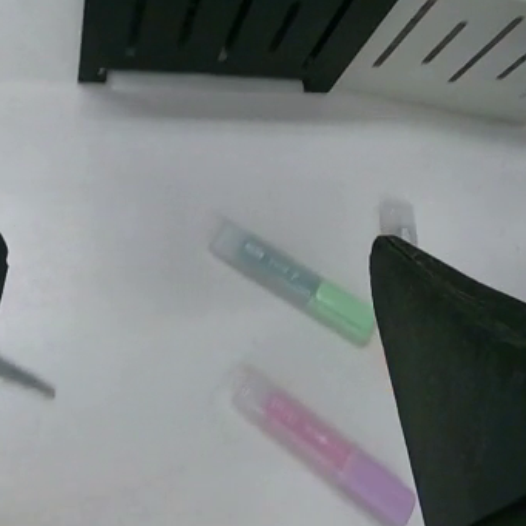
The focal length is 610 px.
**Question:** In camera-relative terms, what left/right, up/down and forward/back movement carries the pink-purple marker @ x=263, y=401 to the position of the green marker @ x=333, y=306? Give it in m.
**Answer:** 0.046 meters to the right / 0.050 meters up / 0.026 meters forward.

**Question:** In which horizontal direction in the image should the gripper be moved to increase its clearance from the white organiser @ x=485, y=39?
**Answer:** Left.

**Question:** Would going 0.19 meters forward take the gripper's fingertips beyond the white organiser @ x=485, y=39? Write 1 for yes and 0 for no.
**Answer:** 0

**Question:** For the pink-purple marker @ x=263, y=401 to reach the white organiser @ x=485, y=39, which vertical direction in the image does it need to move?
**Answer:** Up.

